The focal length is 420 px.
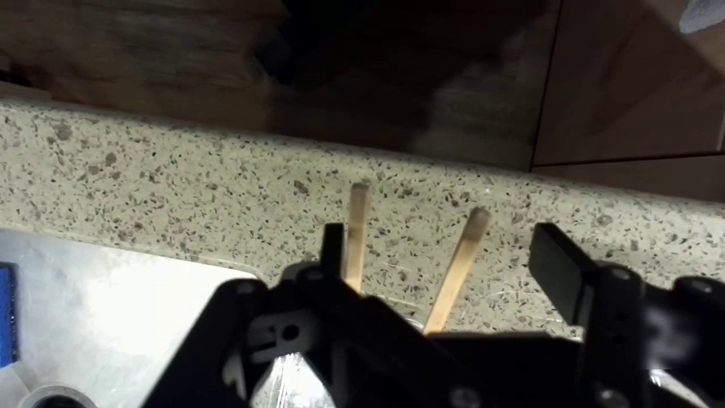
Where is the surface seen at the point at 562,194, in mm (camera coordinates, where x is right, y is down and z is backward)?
(120, -6, -253)

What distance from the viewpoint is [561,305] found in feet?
0.464

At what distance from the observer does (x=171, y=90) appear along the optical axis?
1.139 meters

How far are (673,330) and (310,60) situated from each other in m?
1.082

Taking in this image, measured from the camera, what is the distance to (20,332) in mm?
474

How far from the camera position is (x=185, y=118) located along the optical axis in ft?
3.741

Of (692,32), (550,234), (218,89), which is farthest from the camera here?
(218,89)

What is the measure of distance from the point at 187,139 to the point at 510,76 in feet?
3.089

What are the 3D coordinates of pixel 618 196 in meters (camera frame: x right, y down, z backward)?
(0.153, -0.005, -0.251)

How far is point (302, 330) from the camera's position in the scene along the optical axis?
11.7 cm

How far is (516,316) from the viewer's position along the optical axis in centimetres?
25.9

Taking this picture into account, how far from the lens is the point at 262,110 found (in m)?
1.114

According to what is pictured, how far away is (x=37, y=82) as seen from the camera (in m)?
1.179

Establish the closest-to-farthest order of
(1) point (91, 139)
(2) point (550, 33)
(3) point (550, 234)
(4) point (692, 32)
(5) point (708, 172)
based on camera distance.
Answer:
(3) point (550, 234) < (1) point (91, 139) < (5) point (708, 172) < (4) point (692, 32) < (2) point (550, 33)

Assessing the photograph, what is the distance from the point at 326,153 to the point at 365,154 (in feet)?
0.081

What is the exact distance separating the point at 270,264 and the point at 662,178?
0.439m

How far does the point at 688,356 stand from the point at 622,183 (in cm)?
50.0

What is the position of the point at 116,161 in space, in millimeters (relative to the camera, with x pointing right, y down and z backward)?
(-165, -29, -277)

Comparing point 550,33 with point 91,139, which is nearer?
point 91,139

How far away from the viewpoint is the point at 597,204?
0.823 ft

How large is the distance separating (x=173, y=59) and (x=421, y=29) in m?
0.671

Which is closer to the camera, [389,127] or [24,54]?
[389,127]

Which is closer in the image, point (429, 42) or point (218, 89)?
point (429, 42)
